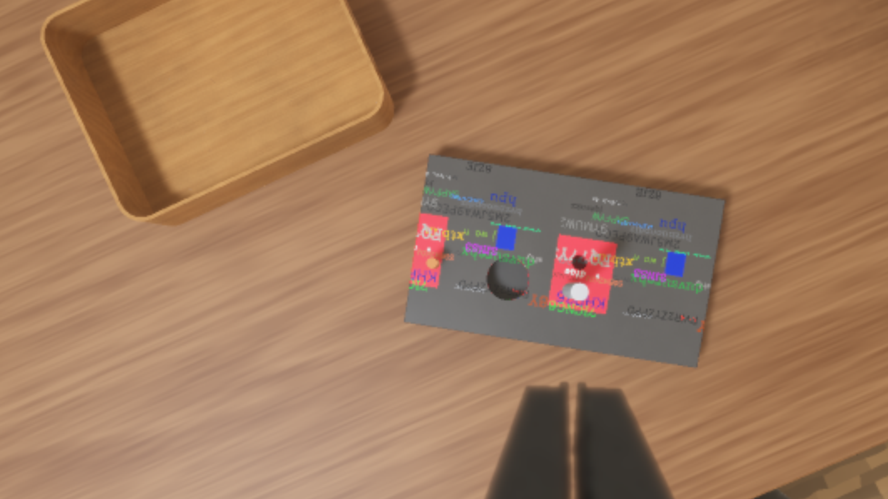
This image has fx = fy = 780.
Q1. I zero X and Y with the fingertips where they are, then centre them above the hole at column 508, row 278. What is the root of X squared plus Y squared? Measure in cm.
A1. 1.8

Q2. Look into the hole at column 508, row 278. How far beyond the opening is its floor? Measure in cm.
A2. 1.4

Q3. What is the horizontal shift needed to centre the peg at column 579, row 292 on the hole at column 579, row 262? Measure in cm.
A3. 1.7

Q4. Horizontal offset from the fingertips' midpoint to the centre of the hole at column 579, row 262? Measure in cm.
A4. 4.3

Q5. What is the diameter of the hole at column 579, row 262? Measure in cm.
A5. 0.9

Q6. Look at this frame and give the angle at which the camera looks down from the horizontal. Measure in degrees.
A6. 85

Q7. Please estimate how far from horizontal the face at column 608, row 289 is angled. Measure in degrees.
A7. 0

